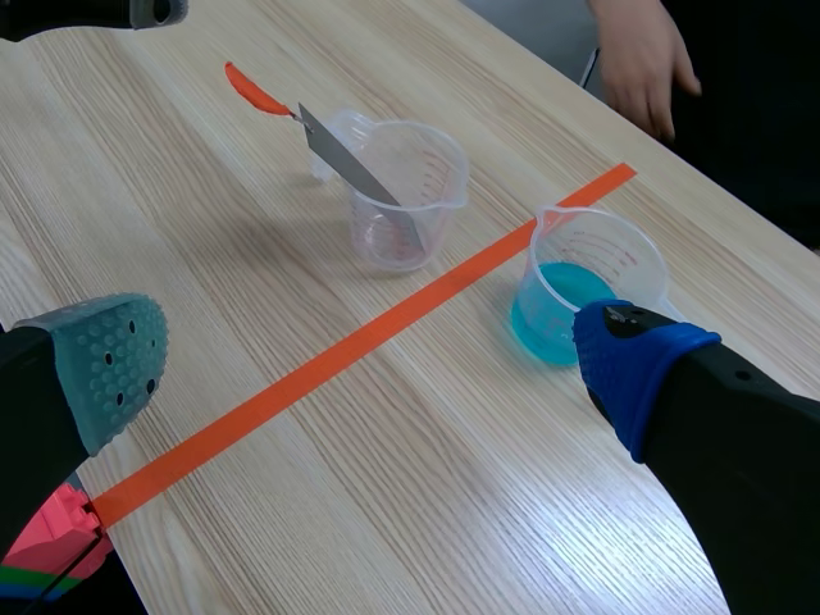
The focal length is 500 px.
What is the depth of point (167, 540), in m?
0.288
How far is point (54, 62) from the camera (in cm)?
49.3
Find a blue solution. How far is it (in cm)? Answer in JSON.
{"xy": [582, 287], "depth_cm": 38.9}
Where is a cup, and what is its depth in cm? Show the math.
Location: (423, 167)
Edge pixels: (392, 121), (423, 265)
Size in the image = √((423 − 392)² + (265 − 121)²) = 147 px
Physical size ≈ 11.2 cm
Depth = focal length × physical size ÷ size in the image = 500 × 11.2 ÷ 147 = 38.1 cm
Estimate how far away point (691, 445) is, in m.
0.080
